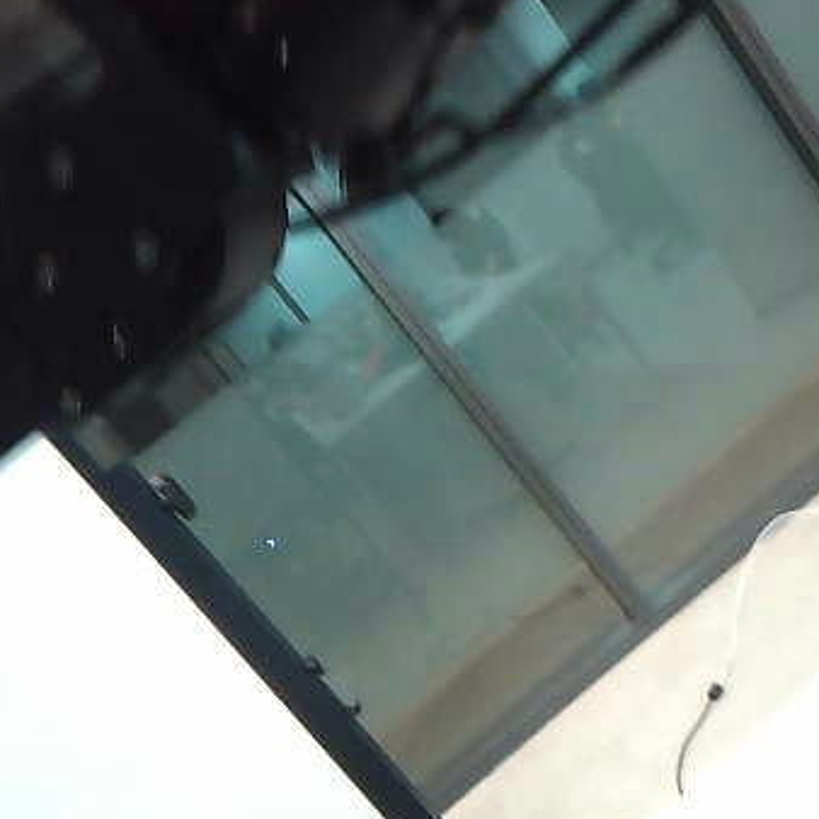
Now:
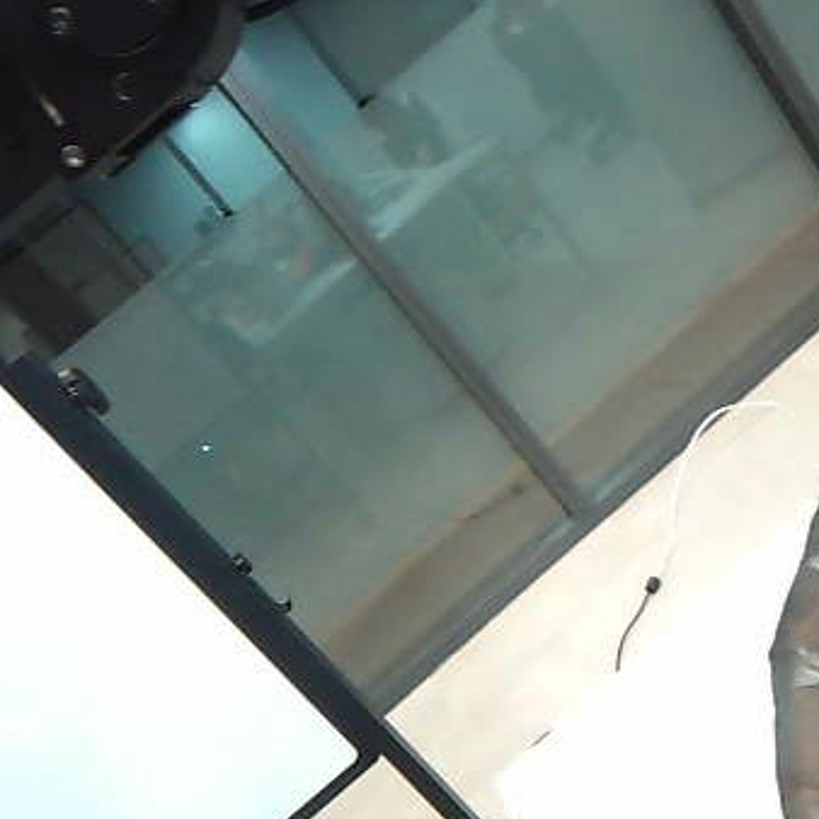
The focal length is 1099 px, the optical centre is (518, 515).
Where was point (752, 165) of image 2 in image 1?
[815, 277]
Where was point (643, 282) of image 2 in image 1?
[706, 388]
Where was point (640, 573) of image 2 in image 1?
[702, 678]
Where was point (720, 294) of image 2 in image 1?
[783, 401]
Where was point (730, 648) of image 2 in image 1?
[806, 770]
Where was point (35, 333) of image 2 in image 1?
[115, 429]
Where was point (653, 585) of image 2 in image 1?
[715, 691]
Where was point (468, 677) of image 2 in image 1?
[525, 780]
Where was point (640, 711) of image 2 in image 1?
out of view
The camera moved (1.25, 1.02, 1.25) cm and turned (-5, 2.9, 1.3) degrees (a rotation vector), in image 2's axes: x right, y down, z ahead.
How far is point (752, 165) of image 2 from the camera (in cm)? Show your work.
Same point in image 1: (815, 277)
Lens distortion: small
Without the rotation = (815, 277) rotated by (5, -2.9, -1.3) degrees = (756, 172)
Parallax in y = 172 - 165 = 7 px, too small to triangulate
Depth by eye ~ 296.3 cm
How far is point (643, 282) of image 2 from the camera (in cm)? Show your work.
Same point in image 1: (706, 388)
Lens distortion: small
Without the rotation = (706, 388) rotated by (5, -2.9, -1.3) degrees = (647, 287)
Parallax in y = 287 - 282 = 5 px, too small to triangulate
Depth by eye ~ 296.4 cm
